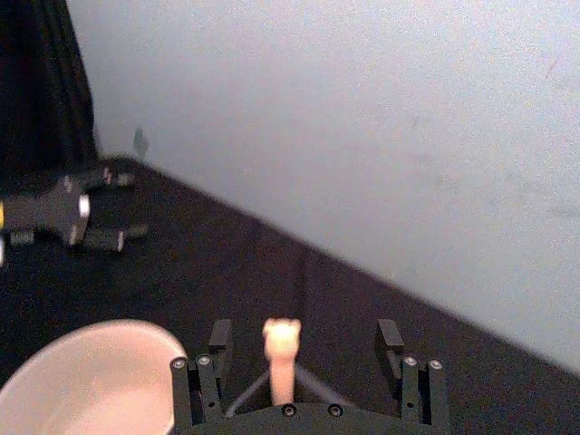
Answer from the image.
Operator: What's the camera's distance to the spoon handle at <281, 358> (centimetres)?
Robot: approx. 19.9cm
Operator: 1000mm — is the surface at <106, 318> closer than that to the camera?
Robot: yes
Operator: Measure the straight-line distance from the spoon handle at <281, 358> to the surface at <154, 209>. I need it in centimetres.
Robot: approx. 50.2cm
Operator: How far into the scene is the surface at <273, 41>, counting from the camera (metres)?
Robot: approx. 0.479m
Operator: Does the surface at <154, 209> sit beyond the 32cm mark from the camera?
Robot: yes
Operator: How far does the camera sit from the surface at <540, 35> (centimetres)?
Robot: approx. 30.2cm
